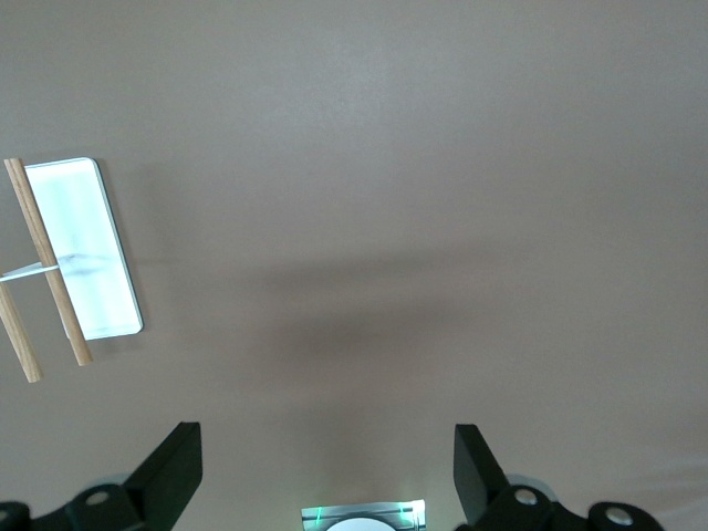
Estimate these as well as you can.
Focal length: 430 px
Query: What depth would a depth sensor at the camera report for the spot at (243, 345)?
Result: about 60.3 centimetres
Query: Estimate depth: the spot at (477, 56).
Result: about 50.6 centimetres
Query: If I'm looking through this camera, how far away is the spot at (188, 324)?
Result: about 59.4 centimetres
Query: How far off is the spot at (274, 143) from whoever took this picture?
Result: about 53.1 centimetres
Query: Would you say the spot at (94, 316) lies more than 110 centimetres from where the camera is? Yes or no?
Result: no
Query: i need the depth for the spot at (334, 330)
Result: about 59.7 centimetres
Query: Guess how far the spot at (264, 245) is from the lens.
Result: about 56.5 centimetres
